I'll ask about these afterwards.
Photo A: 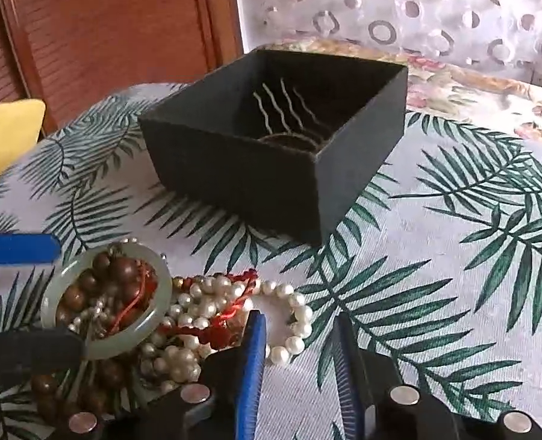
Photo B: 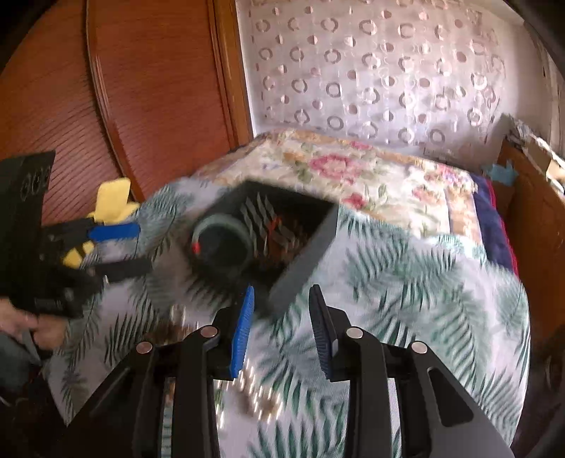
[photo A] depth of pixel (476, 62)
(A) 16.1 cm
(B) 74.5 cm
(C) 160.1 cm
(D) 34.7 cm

C

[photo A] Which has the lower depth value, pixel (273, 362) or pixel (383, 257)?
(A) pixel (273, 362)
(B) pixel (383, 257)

A

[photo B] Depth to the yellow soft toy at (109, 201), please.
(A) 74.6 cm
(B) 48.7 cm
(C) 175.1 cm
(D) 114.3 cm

B

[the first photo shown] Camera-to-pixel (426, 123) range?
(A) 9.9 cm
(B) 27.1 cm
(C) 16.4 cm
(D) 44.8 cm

B

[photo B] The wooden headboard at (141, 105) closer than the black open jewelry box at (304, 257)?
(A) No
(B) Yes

A

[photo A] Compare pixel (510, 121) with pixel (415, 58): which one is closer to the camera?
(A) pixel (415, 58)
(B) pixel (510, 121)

B

